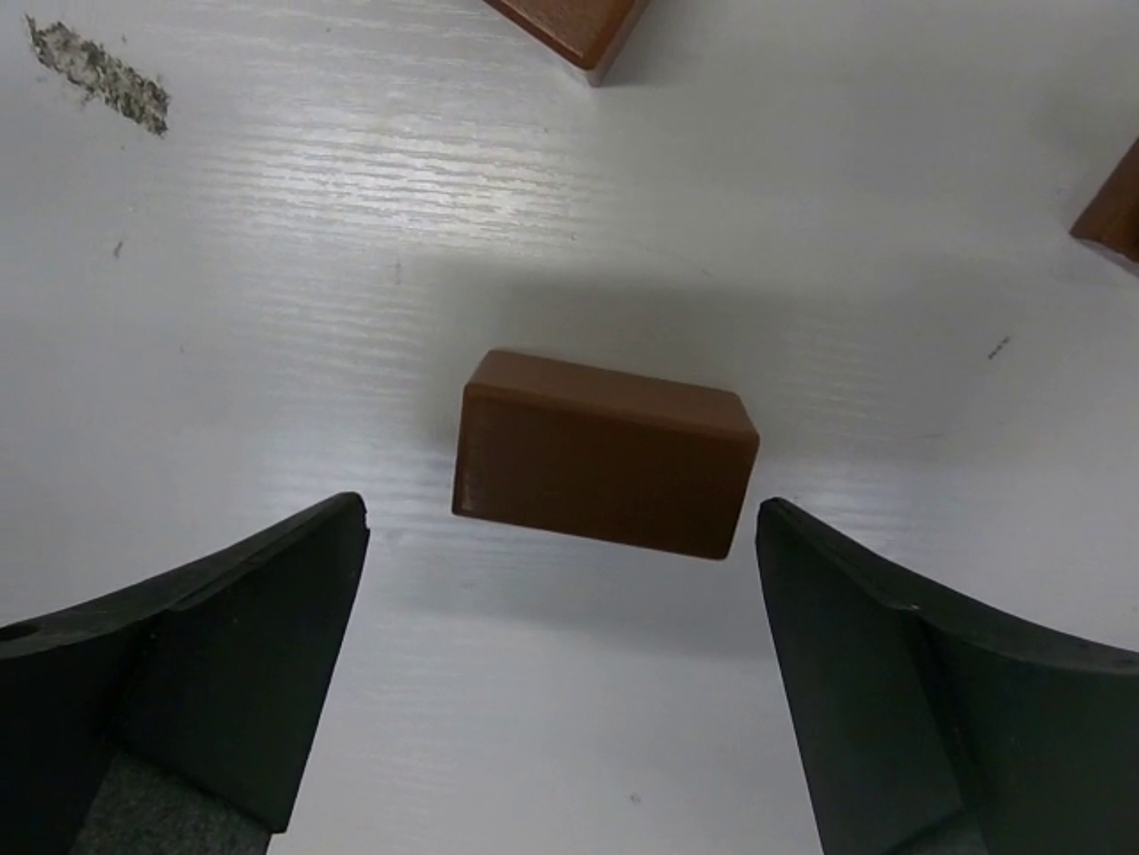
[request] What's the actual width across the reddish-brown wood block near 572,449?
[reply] 37 millimeters
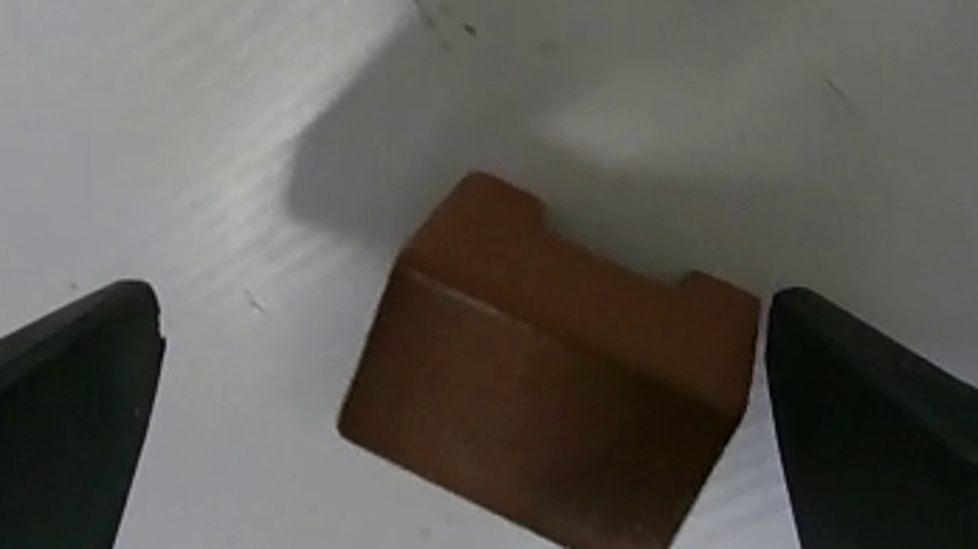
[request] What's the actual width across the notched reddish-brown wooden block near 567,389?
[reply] 44 millimeters
